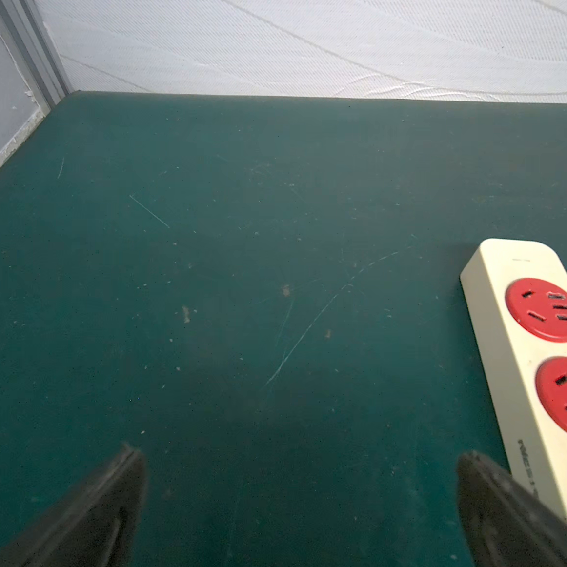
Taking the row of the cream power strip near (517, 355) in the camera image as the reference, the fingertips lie below it.
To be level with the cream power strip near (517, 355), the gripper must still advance 62 mm.
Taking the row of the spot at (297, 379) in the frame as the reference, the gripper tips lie below it.
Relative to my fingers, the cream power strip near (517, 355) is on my right.
